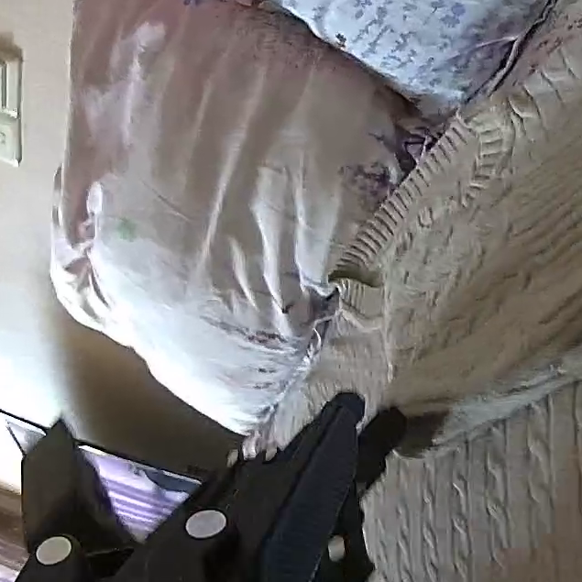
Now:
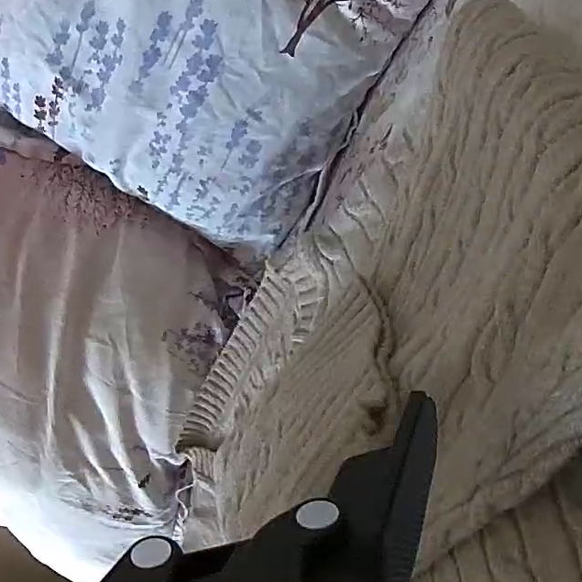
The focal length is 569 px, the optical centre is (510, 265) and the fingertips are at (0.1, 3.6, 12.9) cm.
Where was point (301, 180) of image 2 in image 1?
[495, 45]
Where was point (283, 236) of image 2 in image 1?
[471, 94]
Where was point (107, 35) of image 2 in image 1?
out of view
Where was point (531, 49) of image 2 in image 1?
out of view
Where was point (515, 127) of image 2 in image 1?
out of view
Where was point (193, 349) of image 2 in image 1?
[366, 186]
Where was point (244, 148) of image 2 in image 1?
[448, 9]
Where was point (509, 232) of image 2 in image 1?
out of view
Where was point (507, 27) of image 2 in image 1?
out of view
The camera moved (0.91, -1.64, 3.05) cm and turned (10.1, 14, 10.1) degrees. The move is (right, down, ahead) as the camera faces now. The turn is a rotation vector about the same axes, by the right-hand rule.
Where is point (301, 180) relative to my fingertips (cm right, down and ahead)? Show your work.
Match in image 1: (495, 45)
Lens distortion: too large to triangulate
Depth by eye ≈ 29.1 cm
Right of the camera ≈ -11.4 cm
Down from the camera ≈ -4.6 cm
Offset = (right, down, depth) − fingertips = (-11.4, -4.6, 29.1) − (0.1, 3.6, 12.9) = (-11.5, -8.2, 16.2) cm
Between the fingers? no
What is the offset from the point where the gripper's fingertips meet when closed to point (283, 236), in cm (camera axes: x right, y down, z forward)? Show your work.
Match in image 1: (471, 94)
Lens distortion: too large to triangulate
Depth by eye ≈ 31.1 cm
Right of the camera ≈ -13.2 cm
Down from the camera ≈ -1.6 cm
Offset = (right, down, depth) − fingertips = (-13.2, -1.6, 31.1) − (0.1, 3.6, 12.9) = (-13.3, -5.2, 18.2) cm
Between the fingers? no
